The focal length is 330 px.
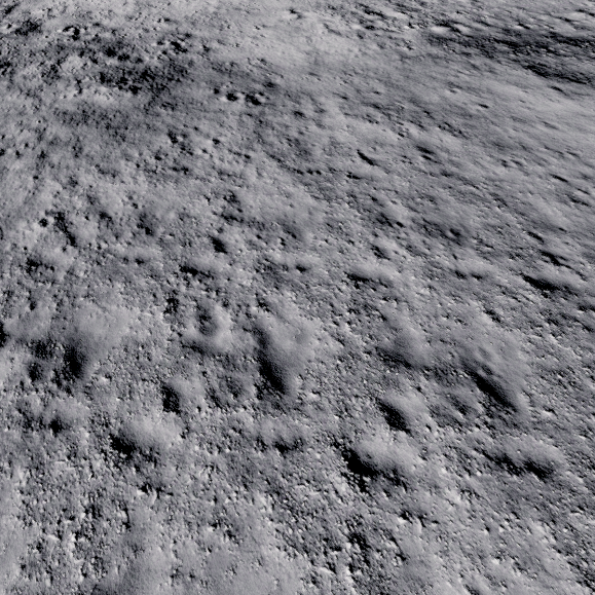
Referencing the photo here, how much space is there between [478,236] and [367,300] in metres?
3.66

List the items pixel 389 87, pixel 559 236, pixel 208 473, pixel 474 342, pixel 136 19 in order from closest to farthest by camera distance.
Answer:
pixel 208 473
pixel 474 342
pixel 559 236
pixel 389 87
pixel 136 19

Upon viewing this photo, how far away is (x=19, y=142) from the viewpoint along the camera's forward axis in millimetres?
12321

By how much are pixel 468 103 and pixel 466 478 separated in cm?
1367

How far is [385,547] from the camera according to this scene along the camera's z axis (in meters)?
4.70

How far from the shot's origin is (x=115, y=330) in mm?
7103

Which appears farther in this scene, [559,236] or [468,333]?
[559,236]

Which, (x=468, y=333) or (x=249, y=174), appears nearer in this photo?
(x=468, y=333)

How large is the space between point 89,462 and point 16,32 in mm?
28596

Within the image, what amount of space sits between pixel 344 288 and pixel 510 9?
79.2 feet

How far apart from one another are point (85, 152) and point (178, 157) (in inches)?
137

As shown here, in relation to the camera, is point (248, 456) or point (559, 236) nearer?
point (248, 456)

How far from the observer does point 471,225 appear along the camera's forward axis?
348 inches

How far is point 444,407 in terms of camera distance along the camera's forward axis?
233 inches

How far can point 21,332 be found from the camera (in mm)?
7134

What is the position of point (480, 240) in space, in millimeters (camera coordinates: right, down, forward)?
(4647, -1422, 8465)

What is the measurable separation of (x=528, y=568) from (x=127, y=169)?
44.6ft

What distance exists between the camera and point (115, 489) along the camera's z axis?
17.1 feet

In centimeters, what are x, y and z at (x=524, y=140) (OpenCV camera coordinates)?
(765, -528, 1133)

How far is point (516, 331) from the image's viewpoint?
6835mm

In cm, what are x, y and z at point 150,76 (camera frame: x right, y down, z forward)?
(-700, -1048, 1581)

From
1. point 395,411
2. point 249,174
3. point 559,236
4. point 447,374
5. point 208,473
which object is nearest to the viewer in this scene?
point 208,473

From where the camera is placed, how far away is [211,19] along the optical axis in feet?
69.8
